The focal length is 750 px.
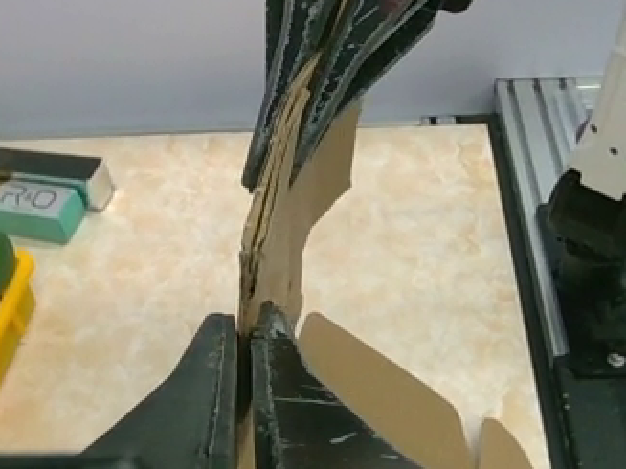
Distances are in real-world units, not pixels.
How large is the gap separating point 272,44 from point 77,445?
51.8 cm

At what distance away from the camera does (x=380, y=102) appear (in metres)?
0.95

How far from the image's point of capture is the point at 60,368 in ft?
2.24

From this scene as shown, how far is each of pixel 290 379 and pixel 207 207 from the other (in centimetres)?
72.3

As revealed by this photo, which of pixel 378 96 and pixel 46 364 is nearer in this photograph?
pixel 46 364

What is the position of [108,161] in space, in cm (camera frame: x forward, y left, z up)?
(87.8, 24.6, 8.7)

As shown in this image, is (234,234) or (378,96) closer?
(234,234)

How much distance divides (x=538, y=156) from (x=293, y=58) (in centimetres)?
69.7

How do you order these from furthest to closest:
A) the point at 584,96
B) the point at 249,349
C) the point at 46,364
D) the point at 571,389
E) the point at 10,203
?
the point at 584,96
the point at 10,203
the point at 46,364
the point at 571,389
the point at 249,349

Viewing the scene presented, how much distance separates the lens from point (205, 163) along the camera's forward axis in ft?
2.84

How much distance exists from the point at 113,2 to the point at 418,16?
2.409ft

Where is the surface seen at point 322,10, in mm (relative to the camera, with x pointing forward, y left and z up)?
(173, -2, 52)

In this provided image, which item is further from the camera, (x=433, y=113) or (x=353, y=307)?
(x=433, y=113)

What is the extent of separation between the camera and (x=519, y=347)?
67.4cm

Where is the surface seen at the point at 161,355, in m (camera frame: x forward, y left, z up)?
(0.676, 0.139, -0.110)

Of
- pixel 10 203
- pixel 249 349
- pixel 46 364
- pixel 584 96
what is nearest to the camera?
pixel 249 349

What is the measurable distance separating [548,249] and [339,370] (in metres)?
0.24

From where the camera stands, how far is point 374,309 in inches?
28.02

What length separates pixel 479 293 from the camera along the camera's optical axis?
0.72m

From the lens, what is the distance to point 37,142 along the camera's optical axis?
941 mm

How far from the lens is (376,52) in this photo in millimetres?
191

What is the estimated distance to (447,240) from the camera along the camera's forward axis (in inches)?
30.08

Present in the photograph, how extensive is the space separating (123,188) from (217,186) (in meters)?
0.11
